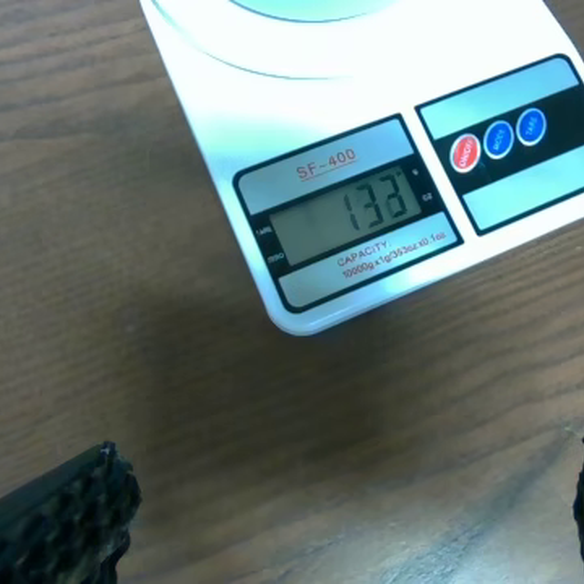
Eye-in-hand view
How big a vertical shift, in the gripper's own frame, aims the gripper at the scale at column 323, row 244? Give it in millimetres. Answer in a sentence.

In the gripper frame, the vertical correction needed to align with the scale at column 323, row 244 is 6 millimeters up.

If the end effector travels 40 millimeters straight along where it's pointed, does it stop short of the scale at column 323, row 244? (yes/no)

yes

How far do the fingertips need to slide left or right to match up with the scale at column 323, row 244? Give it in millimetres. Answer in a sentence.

In the left-right direction, the scale at column 323, row 244 is displaced from the claw by 11 millimeters to the left.

